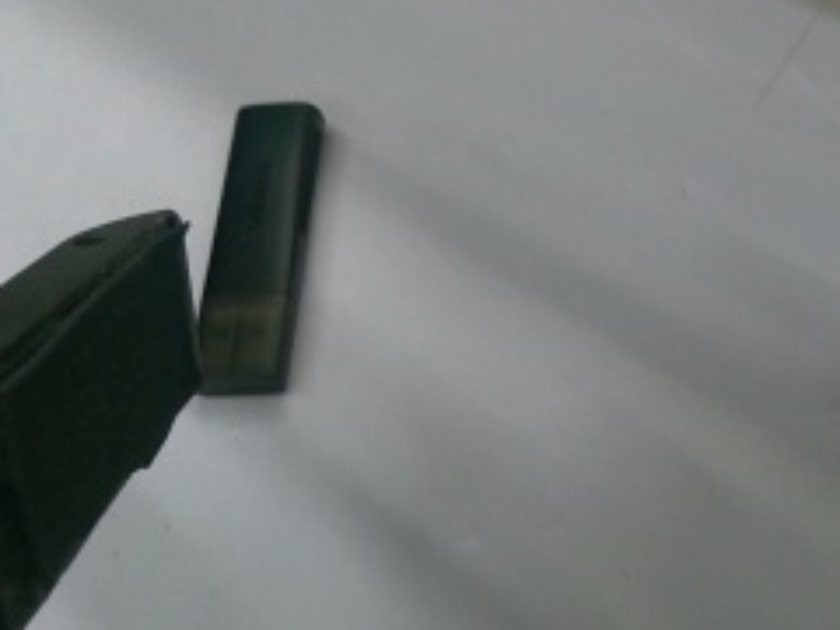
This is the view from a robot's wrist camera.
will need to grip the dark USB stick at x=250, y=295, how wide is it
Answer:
1.6 cm
